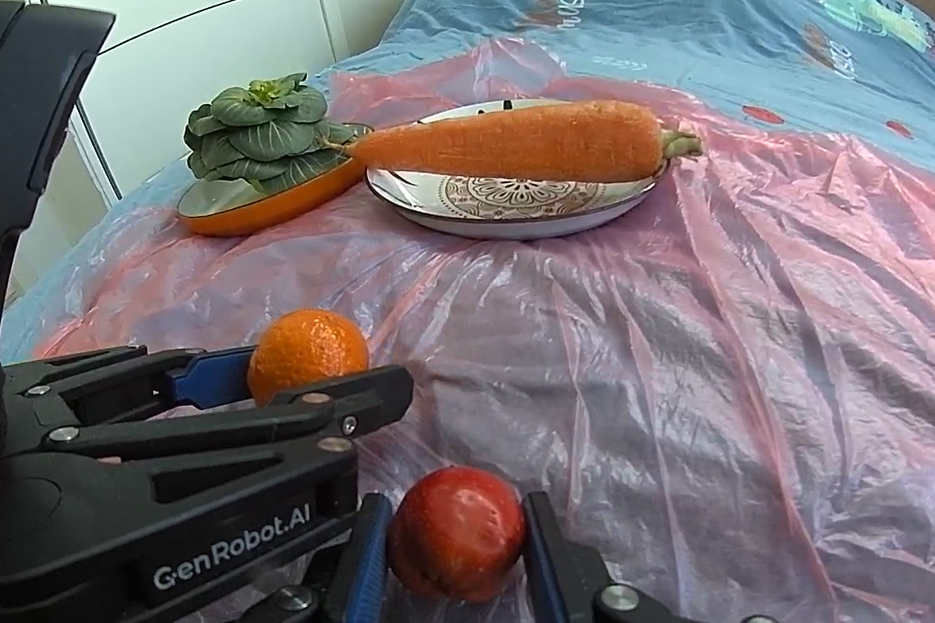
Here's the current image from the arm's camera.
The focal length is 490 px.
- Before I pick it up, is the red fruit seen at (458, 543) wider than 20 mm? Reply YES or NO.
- YES
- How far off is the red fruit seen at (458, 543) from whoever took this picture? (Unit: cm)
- 9.7 cm
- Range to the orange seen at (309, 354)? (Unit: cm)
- 13.9 cm
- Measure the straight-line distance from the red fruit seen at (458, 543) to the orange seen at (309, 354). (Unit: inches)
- 2.9 in
